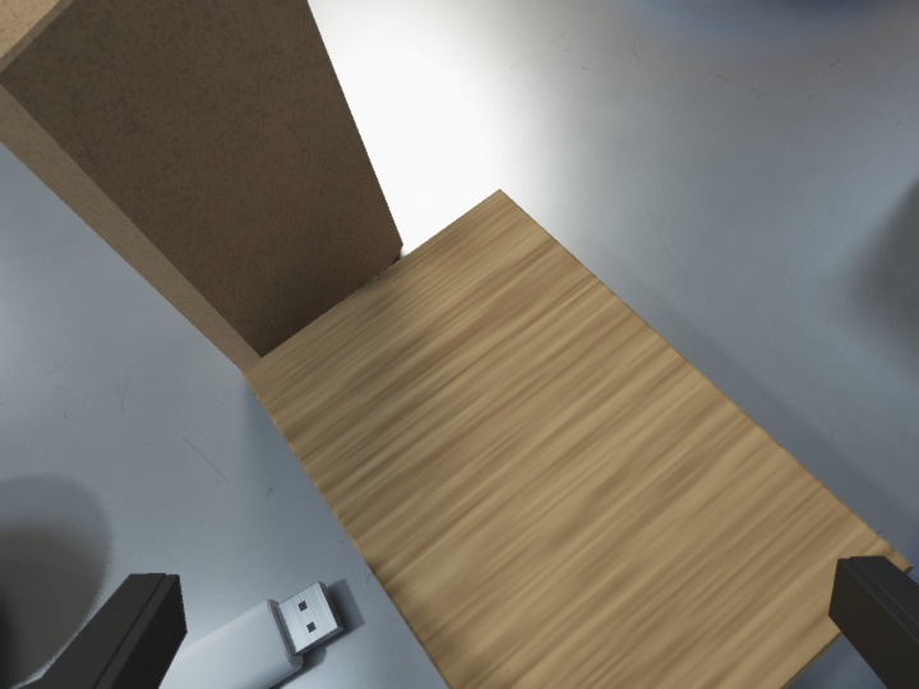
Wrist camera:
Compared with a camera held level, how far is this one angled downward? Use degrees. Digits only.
62
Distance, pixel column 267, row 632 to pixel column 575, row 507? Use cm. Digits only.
7.8
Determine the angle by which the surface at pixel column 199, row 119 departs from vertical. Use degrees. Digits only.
0
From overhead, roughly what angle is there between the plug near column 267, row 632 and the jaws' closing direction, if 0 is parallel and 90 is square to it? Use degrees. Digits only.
28
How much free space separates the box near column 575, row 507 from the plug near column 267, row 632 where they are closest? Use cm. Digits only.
1.5
